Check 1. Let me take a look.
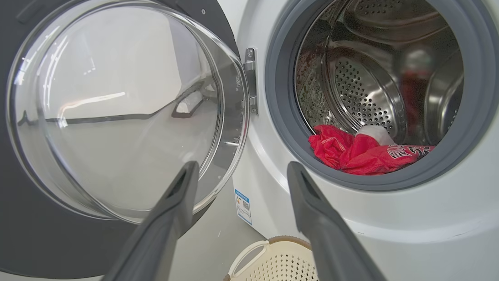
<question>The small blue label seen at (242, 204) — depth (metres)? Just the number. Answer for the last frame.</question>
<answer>0.664</answer>
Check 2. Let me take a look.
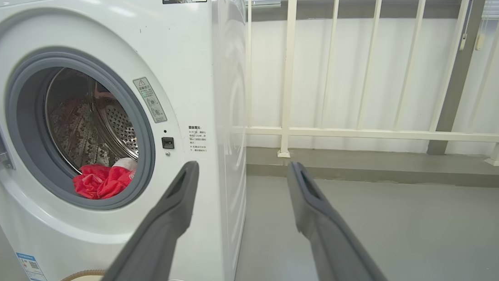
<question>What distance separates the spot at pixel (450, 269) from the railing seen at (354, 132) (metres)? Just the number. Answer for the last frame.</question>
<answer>0.648</answer>
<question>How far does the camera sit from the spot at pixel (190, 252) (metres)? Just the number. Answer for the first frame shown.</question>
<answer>0.632</answer>
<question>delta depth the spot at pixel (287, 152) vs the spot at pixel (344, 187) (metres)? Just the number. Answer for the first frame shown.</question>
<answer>0.067</answer>
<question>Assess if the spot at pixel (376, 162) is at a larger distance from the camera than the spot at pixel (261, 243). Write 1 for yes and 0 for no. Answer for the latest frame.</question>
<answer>1</answer>
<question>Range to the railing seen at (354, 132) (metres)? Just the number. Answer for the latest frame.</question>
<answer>1.156</answer>
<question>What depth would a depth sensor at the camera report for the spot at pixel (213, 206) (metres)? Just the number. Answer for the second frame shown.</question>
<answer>0.409</answer>
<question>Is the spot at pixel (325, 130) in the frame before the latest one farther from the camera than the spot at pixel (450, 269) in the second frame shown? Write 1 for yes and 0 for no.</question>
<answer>0</answer>
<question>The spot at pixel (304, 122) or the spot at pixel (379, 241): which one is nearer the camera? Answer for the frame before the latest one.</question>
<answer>spot at pixel (379, 241)</answer>
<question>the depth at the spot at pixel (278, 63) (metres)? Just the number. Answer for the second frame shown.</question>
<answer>1.108</answer>
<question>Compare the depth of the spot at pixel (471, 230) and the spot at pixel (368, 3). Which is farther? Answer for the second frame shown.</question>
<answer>spot at pixel (368, 3)</answer>
